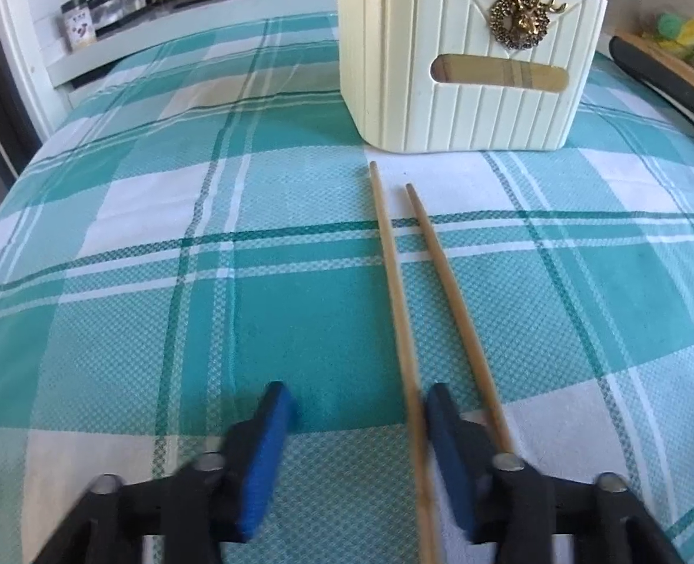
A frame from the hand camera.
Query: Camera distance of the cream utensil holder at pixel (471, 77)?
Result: 174 millimetres.
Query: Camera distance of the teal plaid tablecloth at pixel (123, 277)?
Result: 161 millimetres.
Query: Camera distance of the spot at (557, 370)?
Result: 125 millimetres.
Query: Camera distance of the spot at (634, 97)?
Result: 342 millimetres.
